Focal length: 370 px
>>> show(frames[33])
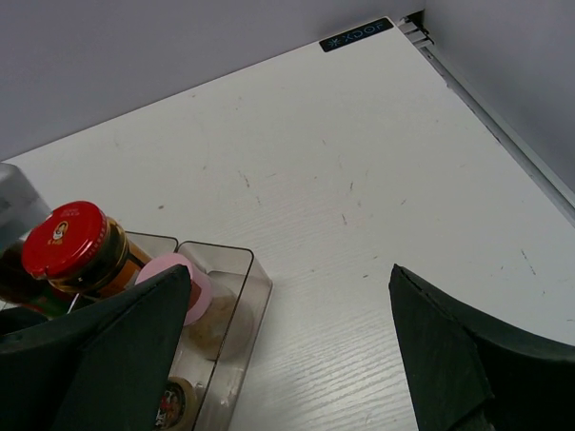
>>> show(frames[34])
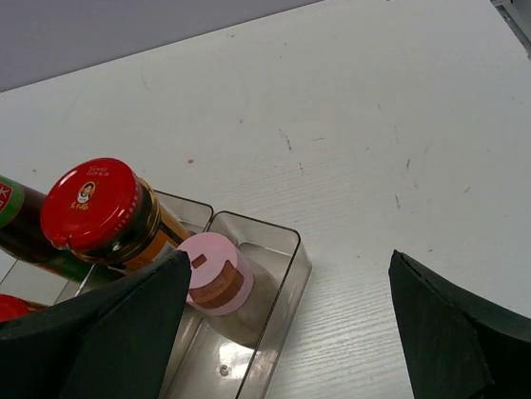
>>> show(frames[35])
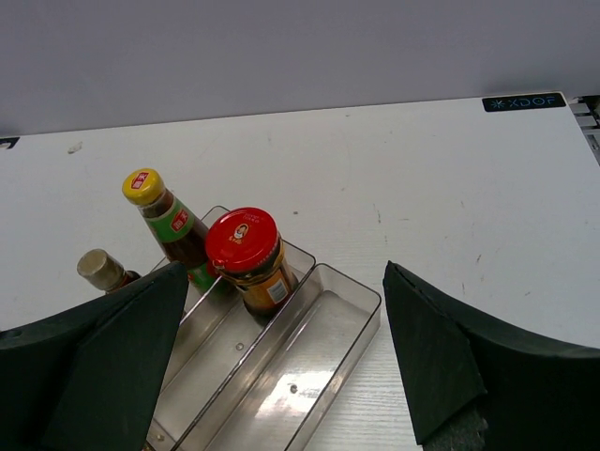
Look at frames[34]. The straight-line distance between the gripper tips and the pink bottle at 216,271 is 91 mm.
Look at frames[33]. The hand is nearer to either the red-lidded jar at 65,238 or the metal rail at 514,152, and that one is the red-lidded jar.
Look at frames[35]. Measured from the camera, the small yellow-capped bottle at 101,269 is 309 mm away.
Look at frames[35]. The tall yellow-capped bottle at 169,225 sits 331 mm from the camera.
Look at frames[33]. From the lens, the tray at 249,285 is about 319 mm away.
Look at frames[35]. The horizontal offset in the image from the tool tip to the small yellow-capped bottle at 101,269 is 163 mm left.
